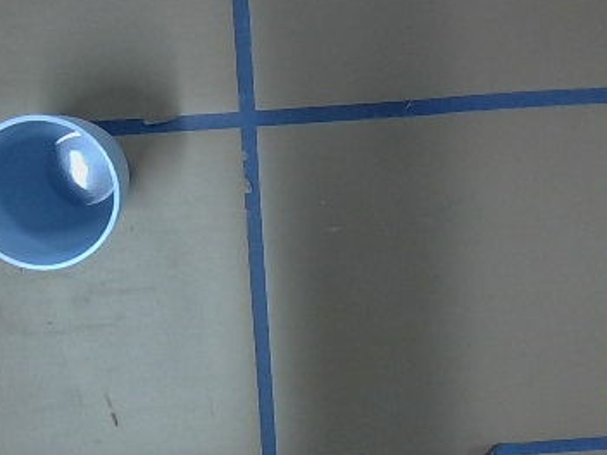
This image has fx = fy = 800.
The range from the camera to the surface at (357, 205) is 51 cm.
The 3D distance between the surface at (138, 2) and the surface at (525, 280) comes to 30 cm.
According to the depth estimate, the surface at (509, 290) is 53 cm from the camera.
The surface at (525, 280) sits 53 cm from the camera.
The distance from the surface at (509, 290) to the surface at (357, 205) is 12 cm.
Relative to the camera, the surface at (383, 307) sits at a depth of 53 cm.
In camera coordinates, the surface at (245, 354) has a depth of 53 cm.
